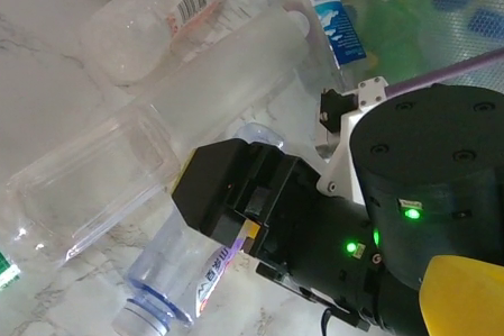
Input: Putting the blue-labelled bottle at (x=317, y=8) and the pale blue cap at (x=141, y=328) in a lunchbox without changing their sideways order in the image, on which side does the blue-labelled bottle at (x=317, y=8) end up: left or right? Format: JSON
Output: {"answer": "right"}
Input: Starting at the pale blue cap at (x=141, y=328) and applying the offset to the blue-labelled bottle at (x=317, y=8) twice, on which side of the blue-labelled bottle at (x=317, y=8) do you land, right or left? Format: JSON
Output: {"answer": "right"}
